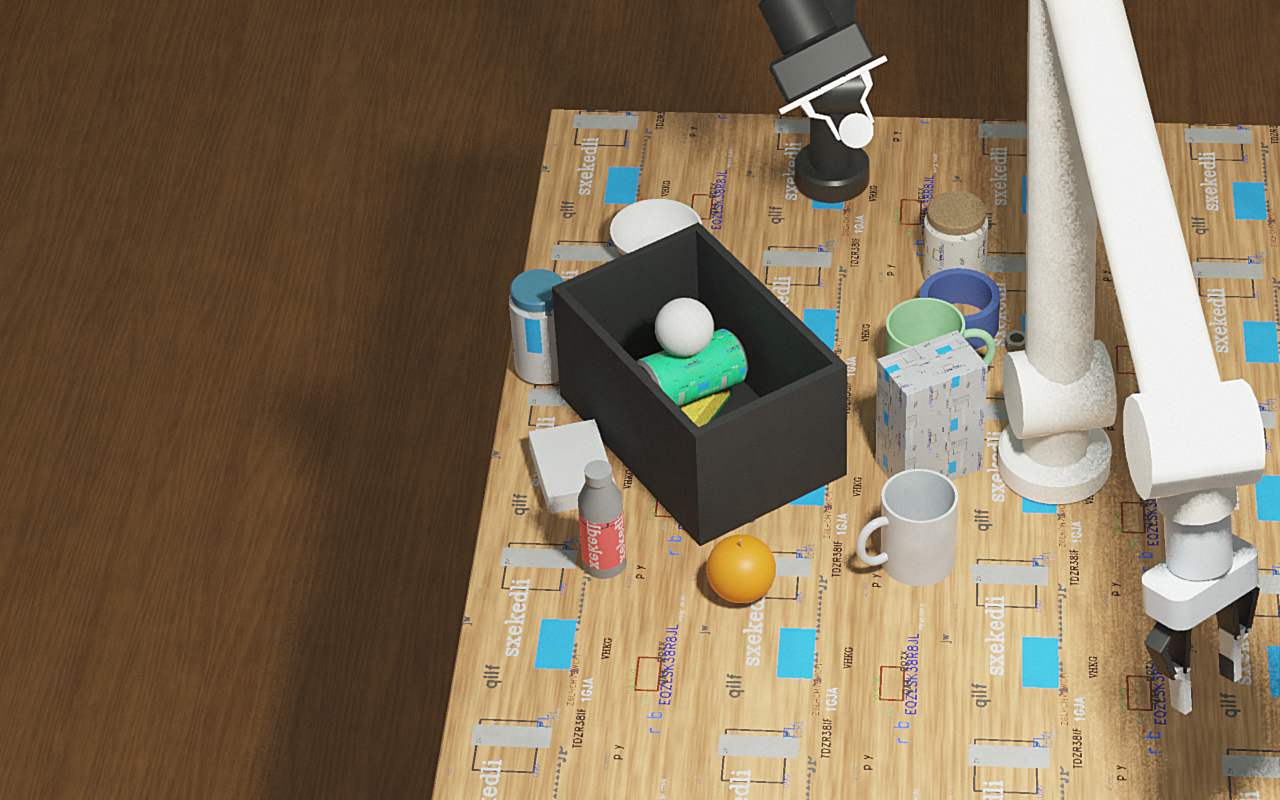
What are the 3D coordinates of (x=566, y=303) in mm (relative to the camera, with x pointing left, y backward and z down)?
(83, -3591, -109)

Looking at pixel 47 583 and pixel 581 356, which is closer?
pixel 581 356

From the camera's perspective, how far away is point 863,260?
3.881 m

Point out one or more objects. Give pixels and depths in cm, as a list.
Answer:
- can (699,369): 360.3 cm
- box (931,408): 350.2 cm

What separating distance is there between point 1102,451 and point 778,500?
36.9 centimetres

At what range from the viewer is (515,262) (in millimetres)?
4857

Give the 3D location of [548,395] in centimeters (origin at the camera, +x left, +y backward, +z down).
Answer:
(10.8, -372.7, -0.5)

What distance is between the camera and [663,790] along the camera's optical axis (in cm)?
328.3

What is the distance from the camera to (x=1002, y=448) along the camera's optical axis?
3582 mm

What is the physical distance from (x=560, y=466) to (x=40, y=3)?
216.3 cm

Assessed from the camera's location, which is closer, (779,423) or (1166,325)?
(1166,325)

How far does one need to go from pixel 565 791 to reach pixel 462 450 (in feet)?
4.354

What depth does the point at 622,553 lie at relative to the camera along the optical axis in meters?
3.497

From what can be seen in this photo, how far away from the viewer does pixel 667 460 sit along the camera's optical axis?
3.517 m

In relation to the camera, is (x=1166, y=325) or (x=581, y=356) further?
(x=581, y=356)

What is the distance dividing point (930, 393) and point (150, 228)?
184.3 centimetres

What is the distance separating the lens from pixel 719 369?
11.859 feet

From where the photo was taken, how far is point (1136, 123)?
3038 mm
